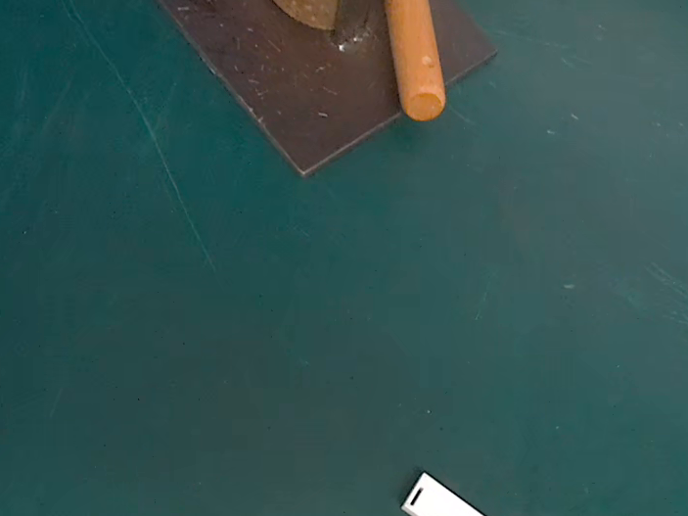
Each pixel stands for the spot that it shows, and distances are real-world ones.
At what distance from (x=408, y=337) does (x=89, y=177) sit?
15.0cm

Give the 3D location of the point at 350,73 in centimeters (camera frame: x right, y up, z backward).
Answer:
(0.8, 8.3, -36.3)

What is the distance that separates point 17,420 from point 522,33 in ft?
1.019

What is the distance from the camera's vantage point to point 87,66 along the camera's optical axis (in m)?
0.349

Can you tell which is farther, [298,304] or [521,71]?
[521,71]

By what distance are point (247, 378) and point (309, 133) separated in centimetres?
11.7

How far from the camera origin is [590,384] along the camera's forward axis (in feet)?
1.048

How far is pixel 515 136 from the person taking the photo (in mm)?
369

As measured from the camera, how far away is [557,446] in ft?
1.000

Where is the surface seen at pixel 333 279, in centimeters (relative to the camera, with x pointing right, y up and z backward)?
(-0.3, -1.1, -32.4)

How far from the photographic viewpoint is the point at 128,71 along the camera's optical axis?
351 mm

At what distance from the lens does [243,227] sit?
1.079 feet

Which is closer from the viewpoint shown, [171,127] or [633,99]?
[171,127]

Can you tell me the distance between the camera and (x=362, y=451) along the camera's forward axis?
0.967ft

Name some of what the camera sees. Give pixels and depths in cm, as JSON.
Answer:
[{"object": "toy rake", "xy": [415, 28], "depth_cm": 35.0}, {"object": "brown base plate", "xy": [305, 69], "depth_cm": 36.1}]

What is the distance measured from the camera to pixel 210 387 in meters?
0.299

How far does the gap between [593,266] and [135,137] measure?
0.746 feet
